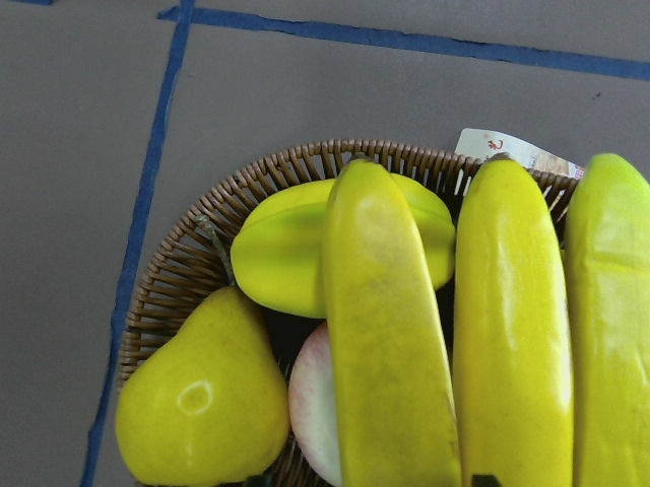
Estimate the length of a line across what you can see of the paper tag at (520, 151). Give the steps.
Real size ≈ 5.9 cm
Opposite edges: (459, 139), (569, 161)
Size in the image = √((569 - 459)² + (161 - 139)²) = 112 px
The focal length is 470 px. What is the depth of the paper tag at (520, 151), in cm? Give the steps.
Depth = focal length · real size / size in the image = 470 · 5.9 / 112 = 24.8 cm
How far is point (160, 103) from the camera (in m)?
0.285
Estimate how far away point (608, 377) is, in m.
0.154
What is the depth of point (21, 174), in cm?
29.3
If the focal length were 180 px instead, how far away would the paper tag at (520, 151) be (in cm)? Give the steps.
Depth = focal length · real size / size in the image = 180 · 5.9 / 112 = 9.5 cm
